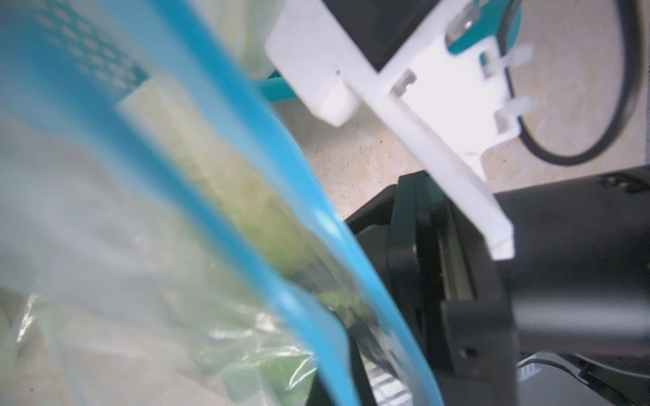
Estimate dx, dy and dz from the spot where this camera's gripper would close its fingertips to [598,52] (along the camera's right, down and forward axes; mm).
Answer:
(381, -272, 233)

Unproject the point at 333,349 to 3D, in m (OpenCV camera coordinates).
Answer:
(0.000, 0.041, 0.075)

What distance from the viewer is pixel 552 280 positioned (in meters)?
0.06

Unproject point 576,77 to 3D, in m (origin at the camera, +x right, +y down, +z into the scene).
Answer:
(0.348, -0.187, 0.327)

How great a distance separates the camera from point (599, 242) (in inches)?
2.37

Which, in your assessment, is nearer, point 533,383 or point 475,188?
point 475,188

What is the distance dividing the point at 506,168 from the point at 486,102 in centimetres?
32.4

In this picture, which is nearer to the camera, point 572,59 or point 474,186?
point 474,186

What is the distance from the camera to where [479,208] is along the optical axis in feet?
0.20

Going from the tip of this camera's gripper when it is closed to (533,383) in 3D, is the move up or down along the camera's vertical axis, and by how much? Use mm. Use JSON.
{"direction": "down", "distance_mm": 219}

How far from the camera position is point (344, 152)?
10.57 inches

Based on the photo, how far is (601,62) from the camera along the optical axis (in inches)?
13.09

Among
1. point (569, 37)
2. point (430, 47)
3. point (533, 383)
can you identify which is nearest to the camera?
point (430, 47)

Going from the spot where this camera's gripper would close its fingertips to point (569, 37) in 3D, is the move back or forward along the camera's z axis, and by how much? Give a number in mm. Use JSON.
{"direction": "forward", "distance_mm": 217}

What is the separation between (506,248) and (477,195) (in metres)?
0.02

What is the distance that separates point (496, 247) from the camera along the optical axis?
0.06m

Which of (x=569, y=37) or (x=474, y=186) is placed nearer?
(x=474, y=186)

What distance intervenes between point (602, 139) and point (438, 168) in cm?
49.7

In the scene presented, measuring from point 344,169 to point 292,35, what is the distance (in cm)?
21.7

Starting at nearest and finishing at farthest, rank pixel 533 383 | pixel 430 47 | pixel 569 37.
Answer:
pixel 430 47 < pixel 569 37 < pixel 533 383

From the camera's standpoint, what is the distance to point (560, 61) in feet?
1.04

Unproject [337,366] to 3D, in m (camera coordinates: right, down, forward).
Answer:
(0.001, 0.044, 0.070)

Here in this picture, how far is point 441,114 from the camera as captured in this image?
0.07 m

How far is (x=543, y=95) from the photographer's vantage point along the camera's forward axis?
320 millimetres

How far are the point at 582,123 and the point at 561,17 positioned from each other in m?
0.14

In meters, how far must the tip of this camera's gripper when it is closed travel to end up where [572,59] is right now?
0.48

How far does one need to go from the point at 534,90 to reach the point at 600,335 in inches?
15.01
